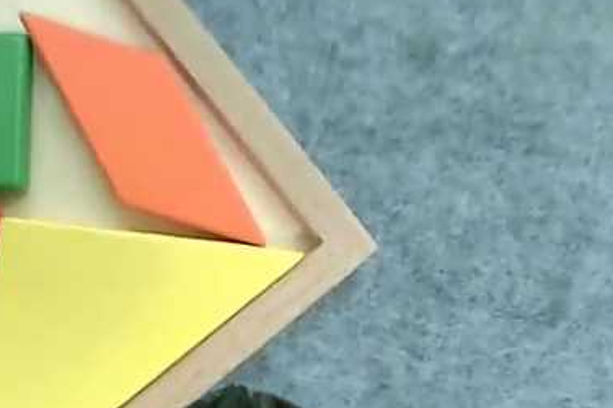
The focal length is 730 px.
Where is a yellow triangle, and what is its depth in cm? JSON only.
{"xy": [101, 337], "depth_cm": 16.1}
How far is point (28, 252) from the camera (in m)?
0.160
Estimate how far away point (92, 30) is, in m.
0.173
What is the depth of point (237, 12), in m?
0.180
